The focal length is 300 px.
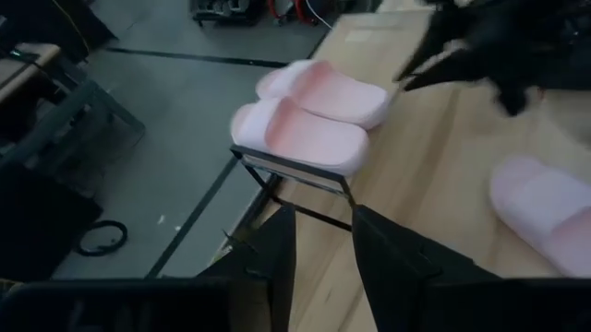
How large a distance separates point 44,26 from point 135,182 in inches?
108.41

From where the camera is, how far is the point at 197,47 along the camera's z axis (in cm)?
313.8

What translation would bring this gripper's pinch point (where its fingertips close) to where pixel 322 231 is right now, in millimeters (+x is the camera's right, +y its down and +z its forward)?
(35, 95, 429)

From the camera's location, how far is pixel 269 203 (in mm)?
615

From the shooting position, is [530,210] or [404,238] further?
[530,210]

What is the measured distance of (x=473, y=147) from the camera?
0.53 metres

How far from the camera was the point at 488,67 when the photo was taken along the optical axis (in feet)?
0.87

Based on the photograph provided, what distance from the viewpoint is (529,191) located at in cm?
41.8

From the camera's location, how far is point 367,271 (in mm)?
91

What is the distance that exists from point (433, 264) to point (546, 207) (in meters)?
0.44

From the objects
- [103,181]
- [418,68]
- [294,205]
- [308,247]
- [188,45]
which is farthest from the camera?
[188,45]

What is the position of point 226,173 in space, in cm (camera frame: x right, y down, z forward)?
(-45.9, 3.5, 193.6)

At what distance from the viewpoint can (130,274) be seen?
1.73 meters

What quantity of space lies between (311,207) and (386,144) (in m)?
0.20

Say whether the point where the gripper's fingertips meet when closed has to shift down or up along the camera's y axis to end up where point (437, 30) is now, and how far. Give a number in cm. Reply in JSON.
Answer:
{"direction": "up", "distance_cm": 16.0}

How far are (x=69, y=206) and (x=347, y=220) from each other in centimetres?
216.5

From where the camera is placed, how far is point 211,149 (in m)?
2.12

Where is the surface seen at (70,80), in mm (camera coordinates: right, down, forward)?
(-1622, -628, 2113)

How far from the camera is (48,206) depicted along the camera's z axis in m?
1.87

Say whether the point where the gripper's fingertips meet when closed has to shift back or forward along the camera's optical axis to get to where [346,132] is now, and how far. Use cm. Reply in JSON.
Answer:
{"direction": "forward", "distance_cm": 30.5}

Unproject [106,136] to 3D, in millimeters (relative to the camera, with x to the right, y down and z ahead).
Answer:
(-1735, -295, 2695)

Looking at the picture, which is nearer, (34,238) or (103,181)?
(34,238)

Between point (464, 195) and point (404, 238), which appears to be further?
point (464, 195)

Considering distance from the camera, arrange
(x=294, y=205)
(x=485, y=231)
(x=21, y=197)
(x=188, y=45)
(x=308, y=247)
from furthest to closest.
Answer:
(x=188, y=45) > (x=21, y=197) > (x=294, y=205) > (x=308, y=247) > (x=485, y=231)

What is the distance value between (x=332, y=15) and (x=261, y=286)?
286.9 centimetres

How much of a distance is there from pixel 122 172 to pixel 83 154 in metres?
0.52

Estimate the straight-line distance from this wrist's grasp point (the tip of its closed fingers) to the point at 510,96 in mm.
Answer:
295
